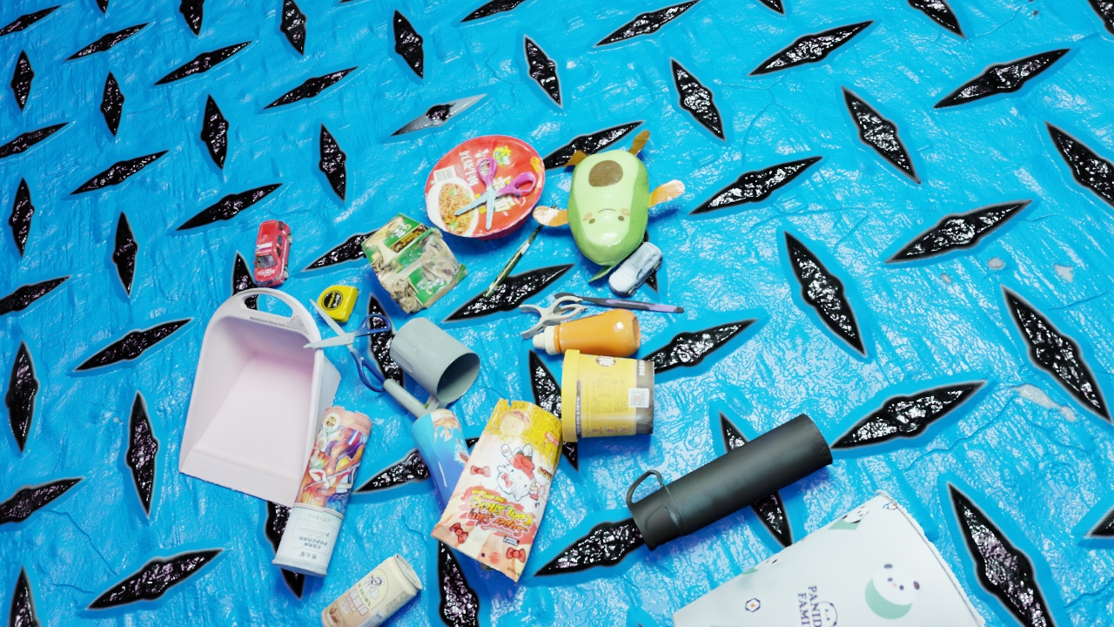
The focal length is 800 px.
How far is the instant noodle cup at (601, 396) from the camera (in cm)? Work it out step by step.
Edges: (561, 398), (654, 399)
Real size ≈ 11.9 cm
Apparent size = √((654 − 561)² + (399 − 398)²) = 93 px
Depth = focal length × real size ÷ apparent size = 800 × 11.9 ÷ 93 = 102.4 cm
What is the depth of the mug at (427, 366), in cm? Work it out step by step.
Edges: (391, 339), (464, 394)
Real size ≈ 12.7 cm
Apparent size = √((464 − 391)² + (394 − 339)²) = 91 px
Depth = focal length × real size ÷ apparent size = 800 × 12.7 ÷ 91 = 111.6 cm
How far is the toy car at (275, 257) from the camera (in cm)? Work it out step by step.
Edges: (276, 220), (269, 287)
Real size ≈ 11.0 cm
Apparent size = √((276 − 269)² + (287 − 220)²) = 67 px
Depth = focal length × real size ÷ apparent size = 800 × 11.0 ÷ 67 = 131.3 cm
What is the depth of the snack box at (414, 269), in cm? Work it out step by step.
Edges: (385, 224), (441, 297)
Real size ≈ 13.9 cm
Apparent size = √((441 − 385)² + (297 − 224)²) = 92 px
Depth = focal length × real size ÷ apparent size = 800 × 13.9 ÷ 92 = 120.9 cm
